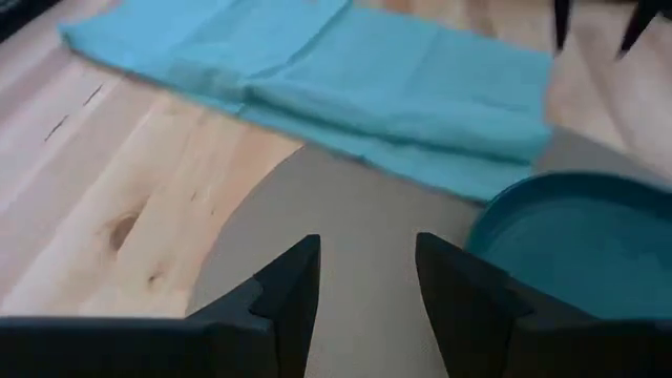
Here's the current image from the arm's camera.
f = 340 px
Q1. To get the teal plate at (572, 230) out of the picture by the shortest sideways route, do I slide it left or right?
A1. right

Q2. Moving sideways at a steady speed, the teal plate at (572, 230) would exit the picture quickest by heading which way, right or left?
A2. right

